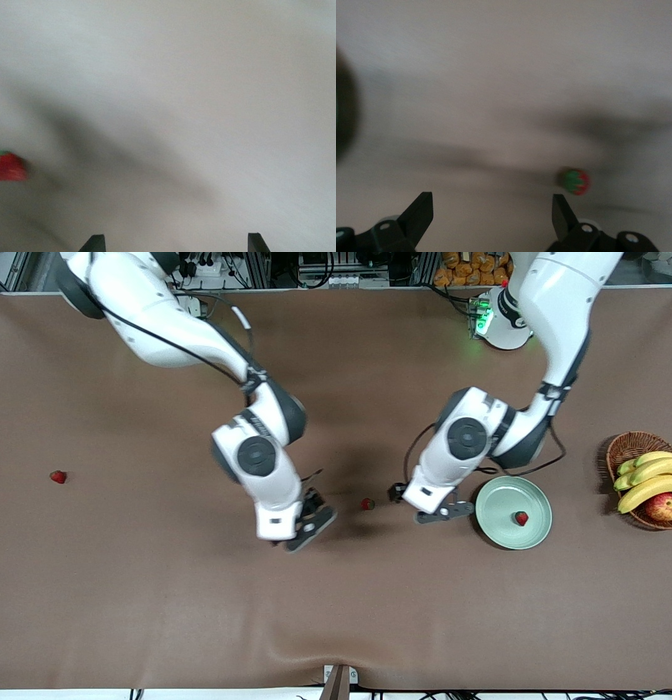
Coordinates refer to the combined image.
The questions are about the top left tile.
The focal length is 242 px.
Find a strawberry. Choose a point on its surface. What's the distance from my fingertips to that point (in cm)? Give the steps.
Where the fingertips would meet: pixel (177, 237), depth ~ 16.4 cm
Strawberry: pixel (6, 166), depth ~ 24.7 cm
Ahead = object depth - fingertip depth = 24.7 - 16.4 = 8.3 cm
Right of the fingertips ~ -18.1 cm
Down from the fingertips ~ -4.2 cm
Total distance = sqrt(ahead**2 + right**2 + down**2) = sqrt(8.3**2 + (-18.1)**2 + (-4.2)**2) = 20.4 cm
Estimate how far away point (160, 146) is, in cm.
25.8
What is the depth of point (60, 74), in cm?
25.8
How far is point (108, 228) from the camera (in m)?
0.26
